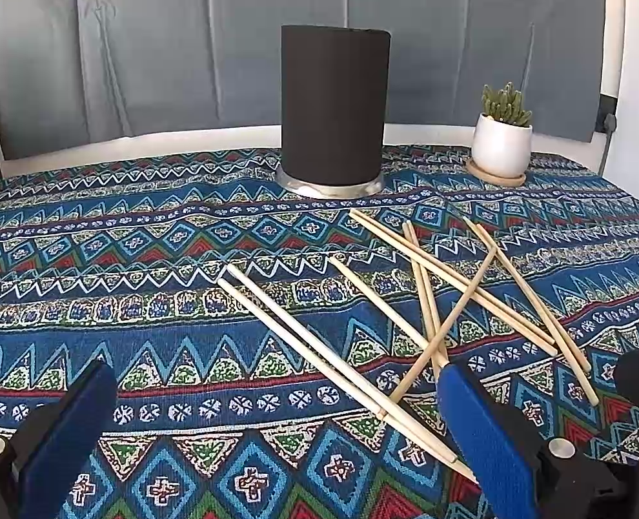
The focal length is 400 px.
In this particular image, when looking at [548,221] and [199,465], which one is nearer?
[199,465]

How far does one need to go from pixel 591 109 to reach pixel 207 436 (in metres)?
0.927

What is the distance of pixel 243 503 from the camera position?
0.446ft

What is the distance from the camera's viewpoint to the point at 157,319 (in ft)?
0.732

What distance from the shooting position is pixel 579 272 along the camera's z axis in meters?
0.292

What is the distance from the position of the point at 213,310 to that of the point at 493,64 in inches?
25.29

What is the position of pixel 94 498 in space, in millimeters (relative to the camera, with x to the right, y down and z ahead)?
(-90, 101, 124)

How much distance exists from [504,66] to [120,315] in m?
0.709

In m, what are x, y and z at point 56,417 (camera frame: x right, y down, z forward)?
(-0.058, 0.036, 0.070)

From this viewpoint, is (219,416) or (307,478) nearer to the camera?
(307,478)

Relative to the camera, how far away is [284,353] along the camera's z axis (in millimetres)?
210

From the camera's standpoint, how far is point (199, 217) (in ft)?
1.070

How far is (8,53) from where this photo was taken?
41.7cm

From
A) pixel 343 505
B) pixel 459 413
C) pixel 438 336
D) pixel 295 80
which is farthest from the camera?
pixel 295 80

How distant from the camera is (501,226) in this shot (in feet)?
1.164

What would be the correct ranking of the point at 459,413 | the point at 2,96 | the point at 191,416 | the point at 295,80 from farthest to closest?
the point at 2,96 → the point at 295,80 → the point at 191,416 → the point at 459,413

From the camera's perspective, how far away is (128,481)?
13.5 centimetres

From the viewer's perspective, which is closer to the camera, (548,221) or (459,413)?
(459,413)

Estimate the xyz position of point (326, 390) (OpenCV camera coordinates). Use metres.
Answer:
(0.004, 0.065, 0.190)

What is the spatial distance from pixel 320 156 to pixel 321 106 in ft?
0.158

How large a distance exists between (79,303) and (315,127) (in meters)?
0.253

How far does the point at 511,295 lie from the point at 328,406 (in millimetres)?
163

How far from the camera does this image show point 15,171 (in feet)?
1.703
